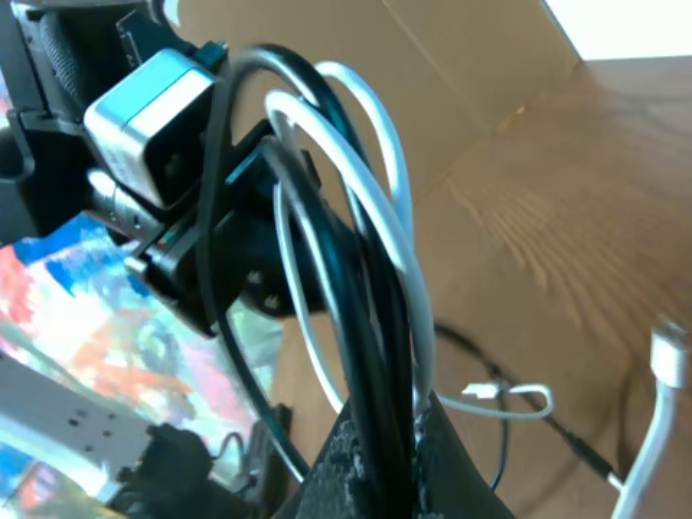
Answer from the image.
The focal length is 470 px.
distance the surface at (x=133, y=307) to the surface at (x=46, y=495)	61.1 centimetres
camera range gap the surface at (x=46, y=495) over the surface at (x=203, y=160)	105.2 centimetres
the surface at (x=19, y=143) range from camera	25.2 centimetres
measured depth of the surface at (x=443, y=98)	88.1 centimetres
